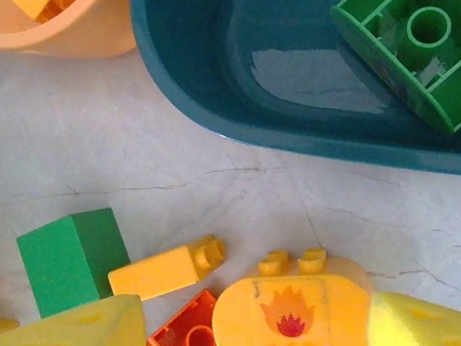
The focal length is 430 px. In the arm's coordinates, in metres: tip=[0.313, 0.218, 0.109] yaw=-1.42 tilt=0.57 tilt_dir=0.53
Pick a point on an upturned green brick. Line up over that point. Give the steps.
Upturned green brick: pixel (431, 37)
Where the gripper would land: (297, 258)
Offset right in the image ≈ 0.048 m
Offset up in the image ≈ 0.078 m
Image right, in the arm's axes = (cos(yaw), sin(yaw)) = (cos(-1.42), sin(-1.42)) = (0.150, -0.989)
Image up, in the arm's axes = (-sin(yaw), cos(yaw)) = (0.989, 0.150)
Move = offset right × image right + offset up × image up = 0.048 × (0.150, -0.989) + 0.078 × (0.989, 0.150) = (0.084, -0.036) m
New position = tip + move = (0.313, 0.218) + (0.084, -0.036) = (0.397, 0.182) m
Length of the move = √(0.084² + (-0.036)²) = 0.091 m
Lined up before moving (within 0.02 m)? 0.091 ≥ 0.02, so no
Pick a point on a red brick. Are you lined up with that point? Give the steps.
Red brick: pixel (190, 343)
Where the gripper would land: (297, 258)
Offset right in the image ≈ -0.047 m
Offset up in the image ≈ -0.038 m
Image right, in the arm's axes = (cos(yaw), sin(yaw)) = (cos(-1.42), sin(-1.42)) = (0.150, -0.989)
Image up, in the arm's axes = (-sin(yaw), cos(yaw)) = (0.989, 0.150)
Move = offset right × image right + offset up × image up = -0.047 × (0.150, -0.989) + (-0.038) × (0.989, 0.150) = (-0.045, 0.041) m
New position = tip + move = (0.313, 0.218) + (-0.045, 0.041) = (0.268, 0.259) m
Length of the move = √((-0.045)² + 0.041²) = 0.061 m
Lined up (within 0.02 m)? 0.061 ≥ 0.02, so no
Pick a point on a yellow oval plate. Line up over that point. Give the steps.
Yellow oval plate: pixel (290, 329)
Where the gripper would land: (297, 258)
Offset right in the image ≈ -0.003 m
Offset up in the image ≈ -0.025 m
Image right, in the arm's axes = (cos(yaw), sin(yaw)) = (cos(-1.42), sin(-1.42)) = (0.150, -0.989)
Image up, in the arm's axes = (-sin(yaw), cos(yaw)) = (0.989, 0.150)
Move = offset right × image right + offset up × image up = -0.003 × (0.150, -0.989) + (-0.025) × (0.989, 0.150) = (-0.025, -0.001) m
New position = tip + move = (0.313, 0.218) + (-0.025, -0.001) = (0.288, 0.217) m
Length of the move = √((-0.025)² + (-0.001)²) = 0.025 m
Lined up before moving (within 0.02 m)? 0.025 ≥ 0.02, so no
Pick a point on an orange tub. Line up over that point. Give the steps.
Orange tub: pixel (27, 41)
Where the gripper would land: (297, 258)
Offset right in the image ≈ -0.087 m
Offset up in the image ≈ 0.079 m
Image right, in the arm's axes = (cos(yaw), sin(yaw)) = (cos(-1.42), sin(-1.42)) = (0.150, -0.989)
Image up, in the arm's axes = (-sin(yaw), cos(yaw)) = (0.989, 0.150)
Move = offset right × image right + offset up × image up = -0.087 × (0.150, -0.989) + 0.079 × (0.989, 0.150) = (0.065, 0.098) m
New position = tip + move = (0.313, 0.218) + (0.065, 0.098) = (0.378, 0.316) m
Length of the move = √(0.065² + 0.098²) = 0.118 m
Lined up before moving (within 0.02 m)? 0.118 ≥ 0.02, so no
